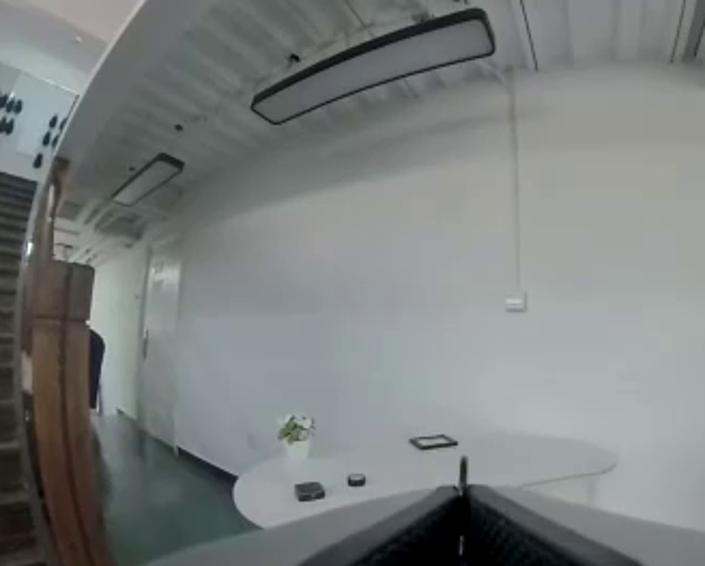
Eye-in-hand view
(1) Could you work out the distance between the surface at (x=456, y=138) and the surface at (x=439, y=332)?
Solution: Around 3.5 feet, point to point.
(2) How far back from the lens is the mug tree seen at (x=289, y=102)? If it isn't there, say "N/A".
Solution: N/A
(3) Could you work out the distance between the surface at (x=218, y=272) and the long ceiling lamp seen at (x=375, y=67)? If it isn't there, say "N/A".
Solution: 6.7 feet
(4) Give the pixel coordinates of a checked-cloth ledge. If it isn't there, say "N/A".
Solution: N/A
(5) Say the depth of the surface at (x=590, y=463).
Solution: The camera is 2.4 feet from the surface at (x=590, y=463).
